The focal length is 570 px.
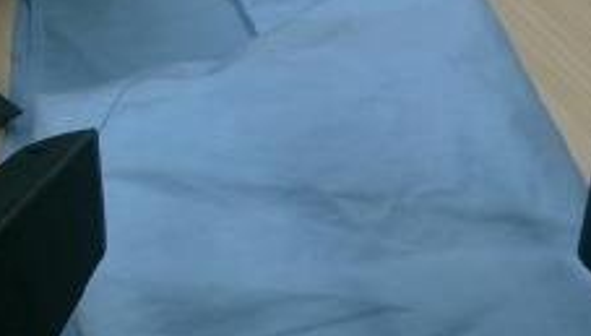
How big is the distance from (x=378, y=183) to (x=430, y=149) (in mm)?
17

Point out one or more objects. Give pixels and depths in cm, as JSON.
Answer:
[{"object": "cloth", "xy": [321, 194], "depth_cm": 16.0}]

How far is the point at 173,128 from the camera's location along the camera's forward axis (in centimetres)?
15.8

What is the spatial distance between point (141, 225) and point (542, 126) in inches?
4.65

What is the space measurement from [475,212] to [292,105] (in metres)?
0.059

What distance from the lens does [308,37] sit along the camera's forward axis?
0.191m

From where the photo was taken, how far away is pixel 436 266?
0.151m

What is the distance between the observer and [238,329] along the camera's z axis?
0.142 meters

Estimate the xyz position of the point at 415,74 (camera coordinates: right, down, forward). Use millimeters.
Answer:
(37, -29, 175)

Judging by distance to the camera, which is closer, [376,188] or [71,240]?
[71,240]

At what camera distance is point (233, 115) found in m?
0.162

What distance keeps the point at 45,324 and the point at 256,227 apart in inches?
3.16

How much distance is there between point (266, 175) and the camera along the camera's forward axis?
0.519ft

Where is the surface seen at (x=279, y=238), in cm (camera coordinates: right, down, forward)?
(-0.4, 1.8, 15.2)

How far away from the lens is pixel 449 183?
156 millimetres

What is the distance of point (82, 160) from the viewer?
8.4cm

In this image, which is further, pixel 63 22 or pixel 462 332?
pixel 63 22
